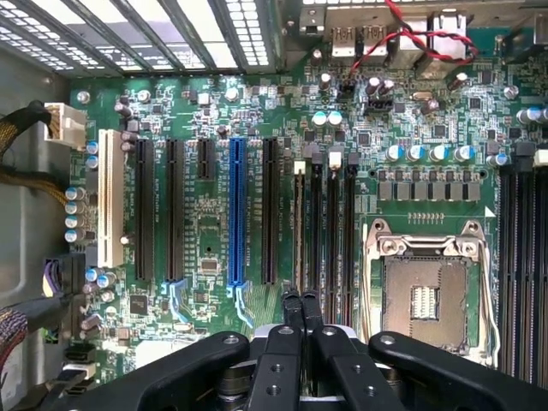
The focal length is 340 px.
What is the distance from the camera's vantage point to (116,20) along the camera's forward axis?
0.154 meters

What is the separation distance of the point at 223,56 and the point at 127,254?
0.138m

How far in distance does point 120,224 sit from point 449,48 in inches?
8.55

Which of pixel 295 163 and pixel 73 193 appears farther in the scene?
pixel 73 193

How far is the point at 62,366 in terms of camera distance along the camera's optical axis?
0.218 m

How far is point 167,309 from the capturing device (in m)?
0.219

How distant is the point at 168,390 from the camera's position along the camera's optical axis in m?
0.082

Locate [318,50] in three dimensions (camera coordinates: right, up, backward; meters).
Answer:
(0.026, 0.093, -0.198)

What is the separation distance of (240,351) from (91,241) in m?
0.167

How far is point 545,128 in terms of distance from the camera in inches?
7.89

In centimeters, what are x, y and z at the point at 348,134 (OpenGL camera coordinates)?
(4.7, 4.6, -20.9)

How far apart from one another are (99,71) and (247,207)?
12.8 cm

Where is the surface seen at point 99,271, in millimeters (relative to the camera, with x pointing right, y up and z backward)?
(-113, -40, -218)

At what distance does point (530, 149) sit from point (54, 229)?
0.970ft

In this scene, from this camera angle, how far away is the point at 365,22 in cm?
18.6

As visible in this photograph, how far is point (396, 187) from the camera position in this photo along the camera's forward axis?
7.99 inches

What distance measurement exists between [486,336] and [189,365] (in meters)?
0.193

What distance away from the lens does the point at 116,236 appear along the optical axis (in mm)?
210

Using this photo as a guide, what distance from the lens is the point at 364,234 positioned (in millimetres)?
206

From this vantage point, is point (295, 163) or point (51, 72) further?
point (51, 72)
